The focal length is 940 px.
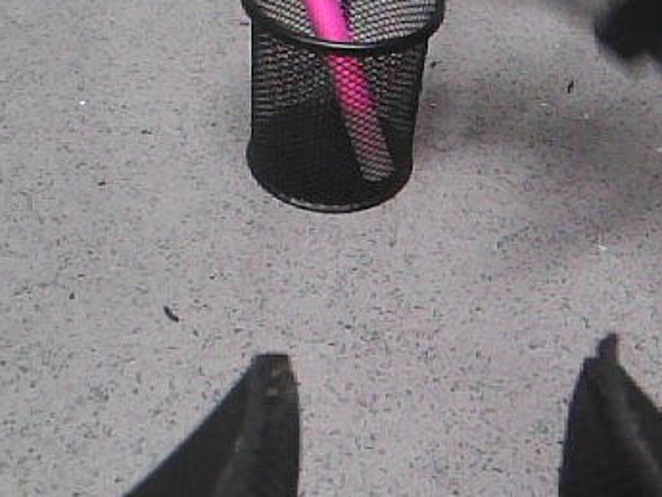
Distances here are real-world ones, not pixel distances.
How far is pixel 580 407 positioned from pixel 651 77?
0.481 m

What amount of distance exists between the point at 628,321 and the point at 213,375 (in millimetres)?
178

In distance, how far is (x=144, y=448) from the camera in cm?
35.6

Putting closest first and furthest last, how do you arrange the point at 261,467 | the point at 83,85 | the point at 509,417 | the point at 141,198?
the point at 261,467 → the point at 509,417 → the point at 141,198 → the point at 83,85

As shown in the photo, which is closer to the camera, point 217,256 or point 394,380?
point 394,380

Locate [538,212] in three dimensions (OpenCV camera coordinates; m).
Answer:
(0.101, -0.017, 0.453)

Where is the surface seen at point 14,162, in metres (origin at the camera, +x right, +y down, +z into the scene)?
(-0.143, -0.040, 0.452)

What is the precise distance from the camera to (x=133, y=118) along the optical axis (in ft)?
1.571

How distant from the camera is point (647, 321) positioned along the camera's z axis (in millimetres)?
410

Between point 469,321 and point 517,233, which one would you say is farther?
point 517,233

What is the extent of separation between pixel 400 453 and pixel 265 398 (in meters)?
0.268

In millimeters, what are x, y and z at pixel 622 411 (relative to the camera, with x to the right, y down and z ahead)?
(30, 17, 96)

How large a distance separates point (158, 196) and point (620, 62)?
0.709ft

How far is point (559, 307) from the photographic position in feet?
1.349

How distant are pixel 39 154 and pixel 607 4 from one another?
26.9 centimetres

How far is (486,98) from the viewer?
51.3 cm

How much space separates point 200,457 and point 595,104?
0.467m

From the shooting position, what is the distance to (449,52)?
541 millimetres

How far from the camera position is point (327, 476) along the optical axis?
351 mm

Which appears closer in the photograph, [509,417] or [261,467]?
[261,467]

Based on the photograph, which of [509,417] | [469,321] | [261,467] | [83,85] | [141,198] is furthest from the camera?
[83,85]

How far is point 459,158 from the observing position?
18.71 inches

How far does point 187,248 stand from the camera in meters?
0.421
